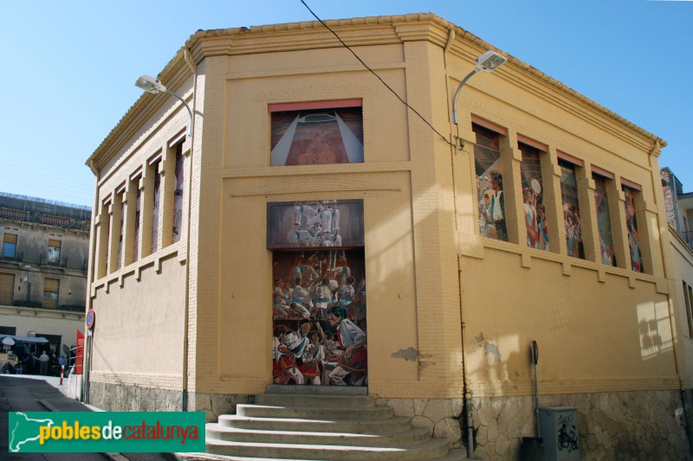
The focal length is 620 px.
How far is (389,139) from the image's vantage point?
11.3 m

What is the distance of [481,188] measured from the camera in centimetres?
1246

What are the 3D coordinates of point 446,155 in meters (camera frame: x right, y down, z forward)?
(1.83, -1.38, 11.38)

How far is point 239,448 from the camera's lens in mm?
9055

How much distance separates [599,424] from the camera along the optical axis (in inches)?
513

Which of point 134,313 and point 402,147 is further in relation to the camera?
point 134,313

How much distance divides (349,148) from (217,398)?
5.03 metres

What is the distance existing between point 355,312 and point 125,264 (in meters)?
7.15

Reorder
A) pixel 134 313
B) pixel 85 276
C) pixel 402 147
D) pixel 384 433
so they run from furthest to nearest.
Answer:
pixel 85 276 → pixel 134 313 → pixel 402 147 → pixel 384 433

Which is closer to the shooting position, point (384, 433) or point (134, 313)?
point (384, 433)

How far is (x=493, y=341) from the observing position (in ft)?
37.1

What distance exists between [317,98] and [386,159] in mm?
1773

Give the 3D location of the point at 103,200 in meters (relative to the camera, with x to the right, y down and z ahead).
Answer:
(-7.12, -0.89, 18.23)

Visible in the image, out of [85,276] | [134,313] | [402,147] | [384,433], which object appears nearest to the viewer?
[384,433]

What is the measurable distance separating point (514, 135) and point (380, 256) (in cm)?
450

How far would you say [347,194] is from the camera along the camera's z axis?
11.1 m

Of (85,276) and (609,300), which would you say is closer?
(609,300)

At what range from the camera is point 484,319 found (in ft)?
36.9

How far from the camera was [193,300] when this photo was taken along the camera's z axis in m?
11.3

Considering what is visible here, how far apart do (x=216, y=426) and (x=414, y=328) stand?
3.61m

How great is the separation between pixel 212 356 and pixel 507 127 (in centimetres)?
748

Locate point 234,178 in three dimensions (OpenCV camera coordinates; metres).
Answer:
(-2.06, -0.95, 11.41)

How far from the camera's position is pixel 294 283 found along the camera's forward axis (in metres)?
11.2
